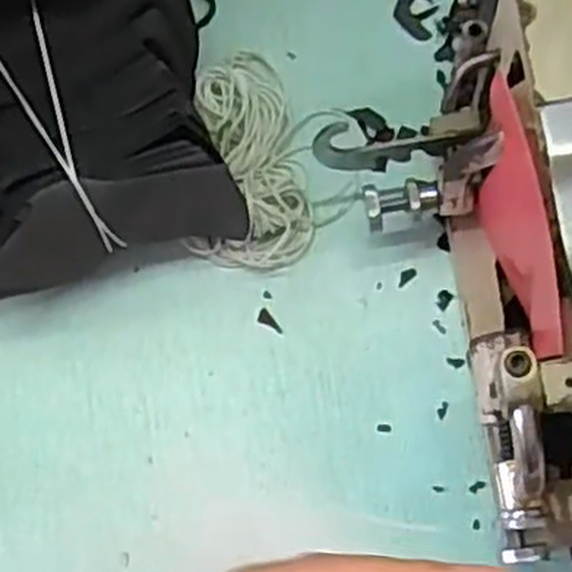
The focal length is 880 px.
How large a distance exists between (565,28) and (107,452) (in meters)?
0.304

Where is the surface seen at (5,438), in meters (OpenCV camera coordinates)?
(-0.157, 0.085, 0.485)

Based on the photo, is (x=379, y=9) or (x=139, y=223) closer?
(x=139, y=223)

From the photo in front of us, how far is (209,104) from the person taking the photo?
49.4cm

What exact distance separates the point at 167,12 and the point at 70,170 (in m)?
0.097

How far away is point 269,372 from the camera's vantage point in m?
0.480

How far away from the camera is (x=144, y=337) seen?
0.493 metres

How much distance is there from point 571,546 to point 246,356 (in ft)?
0.652

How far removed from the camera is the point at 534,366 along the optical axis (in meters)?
0.346

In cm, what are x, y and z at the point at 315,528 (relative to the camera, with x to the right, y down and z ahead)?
(1.5, 12.8, 45.3)

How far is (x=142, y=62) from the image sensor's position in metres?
0.448

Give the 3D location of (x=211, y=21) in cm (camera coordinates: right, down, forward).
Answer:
(-4.4, -15.1, 54.2)

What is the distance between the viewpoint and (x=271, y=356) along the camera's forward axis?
483mm

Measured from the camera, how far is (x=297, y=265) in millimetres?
495

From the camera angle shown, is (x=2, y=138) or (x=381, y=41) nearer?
(x=2, y=138)

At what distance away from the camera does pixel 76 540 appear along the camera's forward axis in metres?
0.468

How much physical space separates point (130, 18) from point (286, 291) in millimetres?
157

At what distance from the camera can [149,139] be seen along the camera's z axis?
1.423ft

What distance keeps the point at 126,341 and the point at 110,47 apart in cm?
15.1

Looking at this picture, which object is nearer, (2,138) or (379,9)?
(2,138)

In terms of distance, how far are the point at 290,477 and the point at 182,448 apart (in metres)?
0.062
